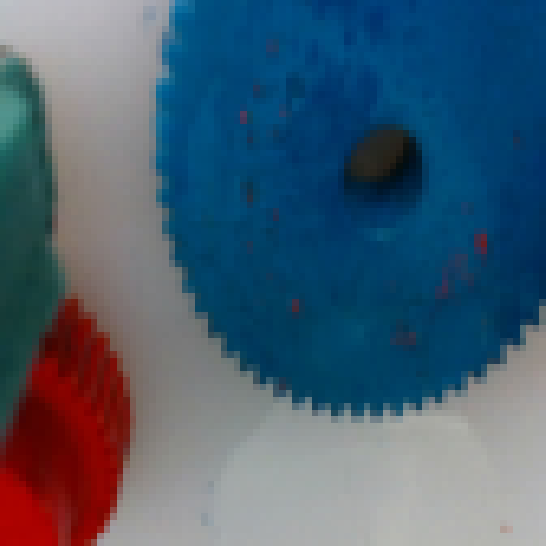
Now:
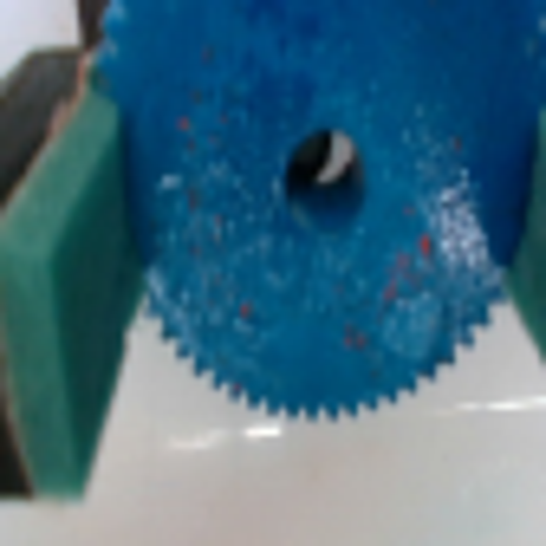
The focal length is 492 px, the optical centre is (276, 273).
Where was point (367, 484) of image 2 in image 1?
out of view
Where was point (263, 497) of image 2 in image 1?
out of view
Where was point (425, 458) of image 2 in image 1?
out of view
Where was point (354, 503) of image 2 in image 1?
out of view
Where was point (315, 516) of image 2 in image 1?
out of view
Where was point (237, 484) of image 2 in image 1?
out of view
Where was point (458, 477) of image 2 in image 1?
out of view
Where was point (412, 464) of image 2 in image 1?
out of view
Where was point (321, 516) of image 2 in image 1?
out of view
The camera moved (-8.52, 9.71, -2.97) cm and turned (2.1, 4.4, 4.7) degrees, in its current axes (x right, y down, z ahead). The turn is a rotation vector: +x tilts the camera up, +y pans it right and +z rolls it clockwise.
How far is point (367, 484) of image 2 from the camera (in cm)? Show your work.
Match in image 1: out of view, so can't triangulate
Depth ≈ 43.9 cm
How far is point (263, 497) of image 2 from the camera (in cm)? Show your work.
Match in image 1: out of view, so can't triangulate
Depth ≈ 43.7 cm
